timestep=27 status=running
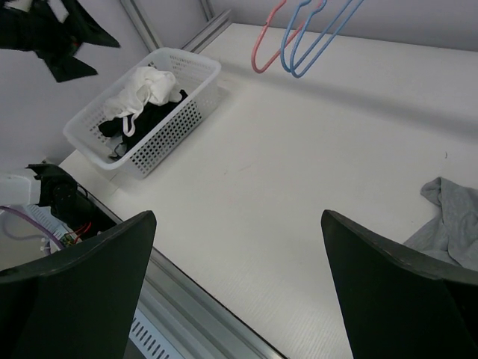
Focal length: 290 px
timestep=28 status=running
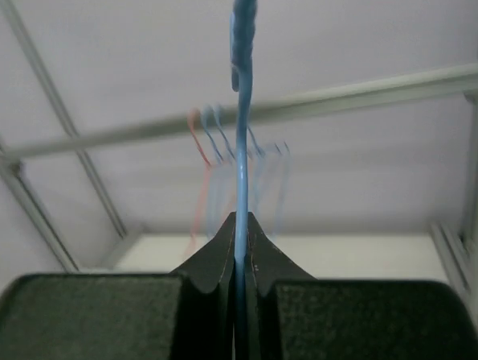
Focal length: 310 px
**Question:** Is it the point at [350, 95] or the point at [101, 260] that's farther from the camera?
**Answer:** the point at [101, 260]

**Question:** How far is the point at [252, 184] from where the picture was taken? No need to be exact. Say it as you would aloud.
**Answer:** thirty-nine inches

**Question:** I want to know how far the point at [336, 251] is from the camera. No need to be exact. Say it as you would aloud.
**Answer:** thirty-five inches

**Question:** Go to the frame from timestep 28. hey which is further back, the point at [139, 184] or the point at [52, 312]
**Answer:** the point at [139, 184]

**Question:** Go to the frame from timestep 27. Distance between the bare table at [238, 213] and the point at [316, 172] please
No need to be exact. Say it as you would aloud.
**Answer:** seven inches

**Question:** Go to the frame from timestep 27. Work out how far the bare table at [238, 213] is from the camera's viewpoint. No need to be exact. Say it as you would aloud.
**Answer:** twenty-two inches

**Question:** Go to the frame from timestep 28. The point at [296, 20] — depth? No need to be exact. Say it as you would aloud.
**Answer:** twenty-eight inches

